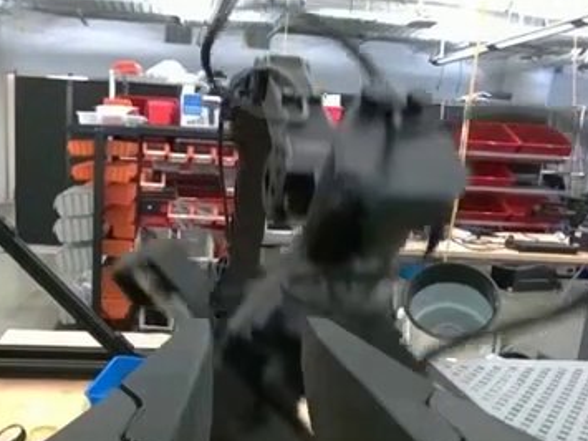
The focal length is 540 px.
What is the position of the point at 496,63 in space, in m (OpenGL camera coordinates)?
(1.801, 1.423, -5.334)

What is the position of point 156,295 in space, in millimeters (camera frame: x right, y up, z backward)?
(-71, -38, -265)

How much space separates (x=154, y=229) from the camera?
8.034 ft

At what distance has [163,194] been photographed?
247.4 cm

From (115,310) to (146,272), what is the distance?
8.374 feet

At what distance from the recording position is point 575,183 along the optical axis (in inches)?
200.06

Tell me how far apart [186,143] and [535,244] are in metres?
1.74

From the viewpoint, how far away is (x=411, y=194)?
263 mm

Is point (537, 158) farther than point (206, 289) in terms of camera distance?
Yes

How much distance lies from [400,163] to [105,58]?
16.477ft

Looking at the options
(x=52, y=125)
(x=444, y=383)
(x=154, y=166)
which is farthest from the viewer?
(x=52, y=125)

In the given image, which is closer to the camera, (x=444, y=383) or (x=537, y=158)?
(x=444, y=383)

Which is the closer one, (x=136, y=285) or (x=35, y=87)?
(x=136, y=285)

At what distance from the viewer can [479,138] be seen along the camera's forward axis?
4815 millimetres

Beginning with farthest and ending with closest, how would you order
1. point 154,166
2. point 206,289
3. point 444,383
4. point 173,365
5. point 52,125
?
point 52,125 → point 154,166 → point 444,383 → point 206,289 → point 173,365

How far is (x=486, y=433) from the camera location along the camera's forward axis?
0.211ft

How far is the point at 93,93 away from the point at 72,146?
1237 mm

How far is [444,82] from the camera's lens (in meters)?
5.24

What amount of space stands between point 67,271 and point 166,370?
2.88 m

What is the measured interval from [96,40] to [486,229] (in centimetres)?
365.6

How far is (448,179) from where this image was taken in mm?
272

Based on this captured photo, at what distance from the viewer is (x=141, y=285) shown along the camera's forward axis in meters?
0.27

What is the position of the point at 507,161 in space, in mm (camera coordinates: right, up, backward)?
(1766, 488, -4916)
